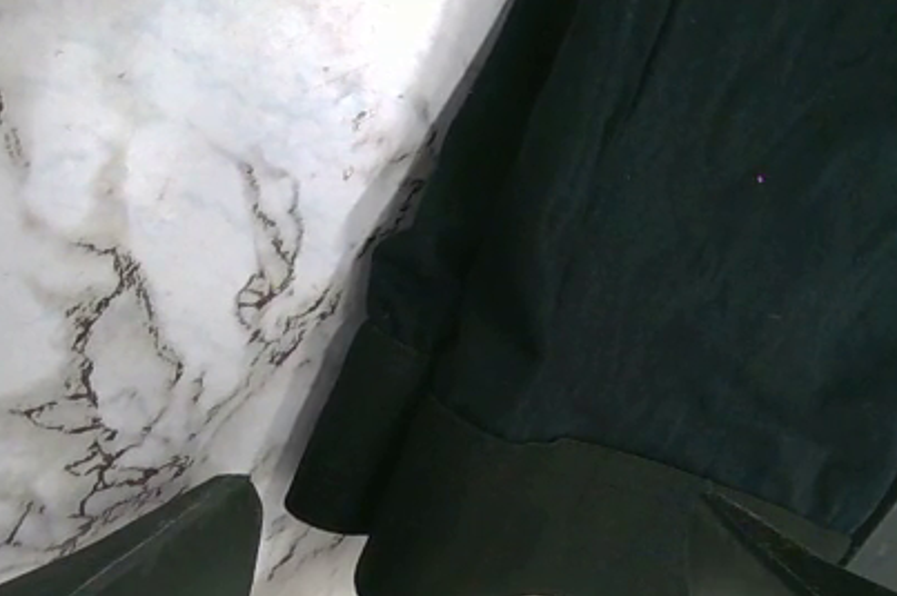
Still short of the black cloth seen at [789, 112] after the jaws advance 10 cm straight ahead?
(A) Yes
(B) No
B
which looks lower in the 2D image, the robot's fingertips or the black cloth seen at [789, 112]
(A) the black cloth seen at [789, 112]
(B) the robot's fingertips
B
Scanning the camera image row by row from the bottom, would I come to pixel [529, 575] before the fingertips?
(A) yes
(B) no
A
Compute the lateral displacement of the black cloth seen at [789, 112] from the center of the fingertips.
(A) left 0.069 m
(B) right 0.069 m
B
